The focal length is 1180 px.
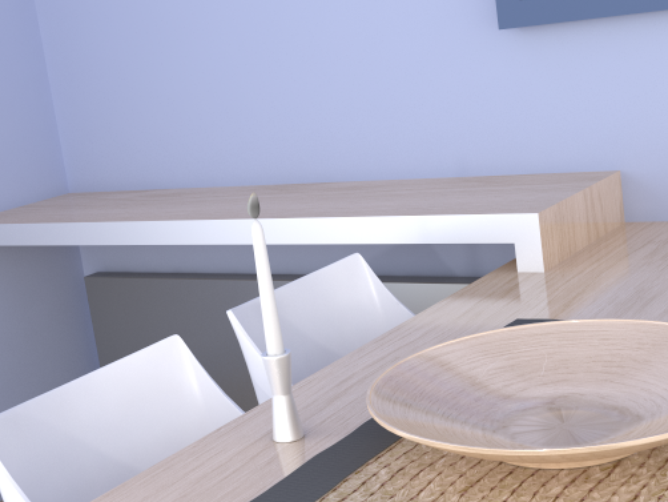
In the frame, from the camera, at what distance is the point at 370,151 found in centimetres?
309

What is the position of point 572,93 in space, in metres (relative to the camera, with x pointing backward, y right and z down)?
(-2.74, 0.55, -0.37)

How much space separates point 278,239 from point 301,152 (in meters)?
0.54

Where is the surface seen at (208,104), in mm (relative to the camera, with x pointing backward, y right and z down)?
(-3353, -358, -417)

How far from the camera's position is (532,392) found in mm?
1618

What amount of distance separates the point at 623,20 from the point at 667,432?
5.16 feet

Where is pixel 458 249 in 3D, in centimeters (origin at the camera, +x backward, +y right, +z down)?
(-301, 32, 0)

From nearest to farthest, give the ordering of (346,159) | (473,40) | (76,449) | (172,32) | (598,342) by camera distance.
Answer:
(598,342) → (76,449) → (473,40) → (346,159) → (172,32)

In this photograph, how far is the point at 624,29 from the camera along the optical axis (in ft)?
8.66

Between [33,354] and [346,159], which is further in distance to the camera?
[33,354]

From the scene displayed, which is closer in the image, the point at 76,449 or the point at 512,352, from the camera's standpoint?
the point at 512,352

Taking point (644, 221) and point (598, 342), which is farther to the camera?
point (644, 221)

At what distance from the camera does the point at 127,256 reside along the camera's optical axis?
368 cm

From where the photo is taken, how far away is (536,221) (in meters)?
2.36

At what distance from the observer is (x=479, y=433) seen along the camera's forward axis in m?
1.50

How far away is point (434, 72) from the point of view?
2929 mm

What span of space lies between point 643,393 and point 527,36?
4.60 feet

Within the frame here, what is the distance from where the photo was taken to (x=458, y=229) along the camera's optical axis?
8.09 ft

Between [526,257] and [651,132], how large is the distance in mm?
507

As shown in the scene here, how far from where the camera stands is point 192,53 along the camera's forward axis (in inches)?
132

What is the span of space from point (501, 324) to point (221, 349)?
5.01ft

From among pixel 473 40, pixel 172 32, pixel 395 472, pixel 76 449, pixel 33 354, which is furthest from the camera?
pixel 33 354

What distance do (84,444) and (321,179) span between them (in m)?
1.46
